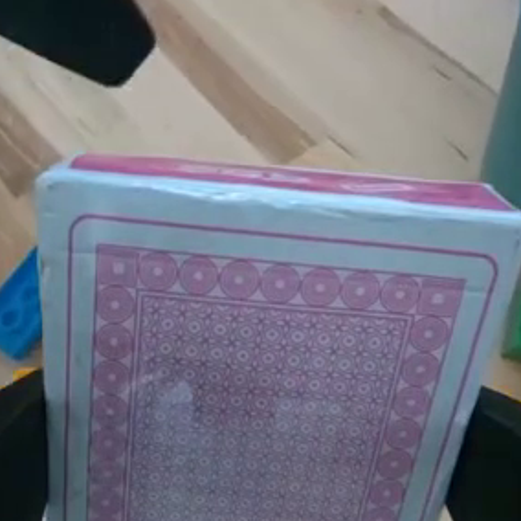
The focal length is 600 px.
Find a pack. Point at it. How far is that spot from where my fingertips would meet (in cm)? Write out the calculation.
Where the fingertips would meet: pixel (247, 394), depth ≈ 10.9 cm
Pack: pixel (272, 400), depth ≈ 8.7 cm
Forward = object depth − fingertip depth = 8.7 − 10.9 = -2.2 cm
Right of the fingertips ≈ 0.2 cm
Down from the fingertips ≈ -0.3 cm
Straight-line distance = √(forward² + right² + down²) = √((-2.2)² + 0.2² + (-0.3)²) = 2.2 cm
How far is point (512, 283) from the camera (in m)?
0.079
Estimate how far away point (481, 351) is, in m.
0.082
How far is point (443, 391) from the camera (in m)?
0.085
